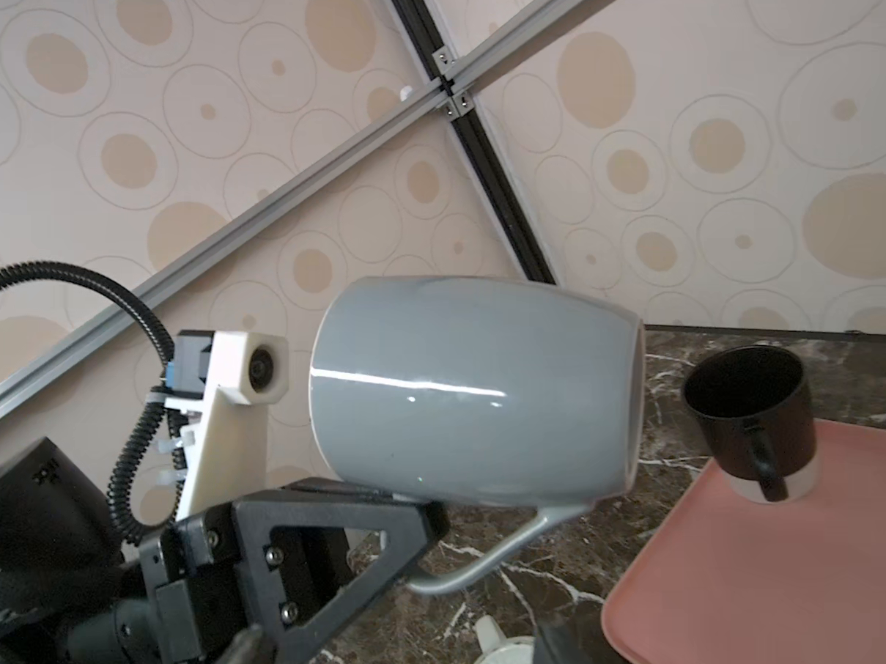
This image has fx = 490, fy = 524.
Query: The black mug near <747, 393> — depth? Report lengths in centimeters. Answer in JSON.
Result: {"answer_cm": 43.9}
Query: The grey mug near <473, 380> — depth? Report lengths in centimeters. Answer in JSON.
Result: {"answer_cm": 15.5}
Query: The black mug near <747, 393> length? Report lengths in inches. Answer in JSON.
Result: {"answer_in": 5.1}
